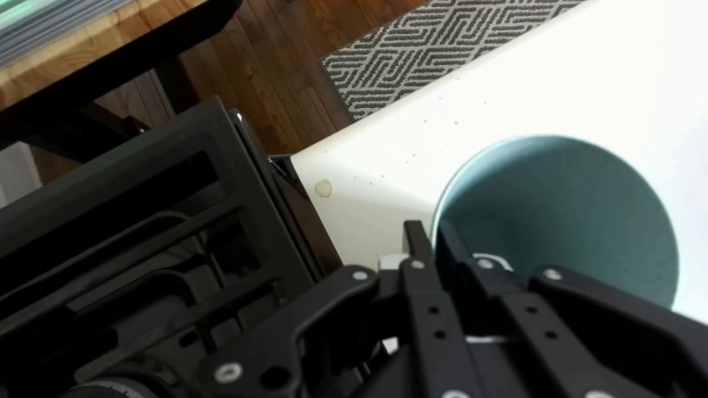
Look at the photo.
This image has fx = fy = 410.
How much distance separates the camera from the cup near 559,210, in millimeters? 203
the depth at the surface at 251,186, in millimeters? 266
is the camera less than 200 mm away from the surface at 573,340 yes
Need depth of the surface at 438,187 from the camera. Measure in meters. 0.299
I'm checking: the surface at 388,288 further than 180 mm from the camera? no
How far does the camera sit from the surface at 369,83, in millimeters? 1348
